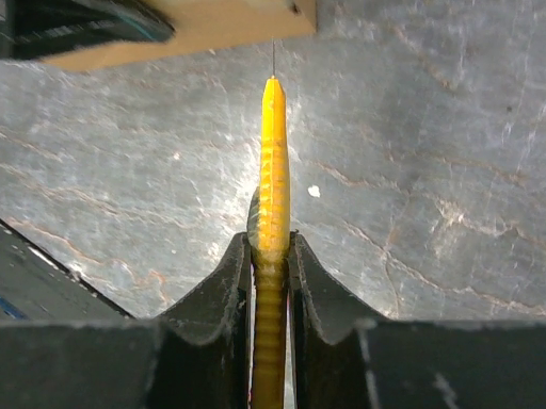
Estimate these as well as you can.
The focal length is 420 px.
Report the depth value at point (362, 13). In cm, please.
23.5 centimetres, roughly.
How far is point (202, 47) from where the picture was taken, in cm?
I'd say 26.2 centimetres.
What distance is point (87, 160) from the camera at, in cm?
Roughly 30.8 centimetres.
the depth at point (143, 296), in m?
0.307 metres from the camera.
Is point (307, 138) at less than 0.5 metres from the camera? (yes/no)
yes
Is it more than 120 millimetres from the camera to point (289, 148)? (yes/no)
yes
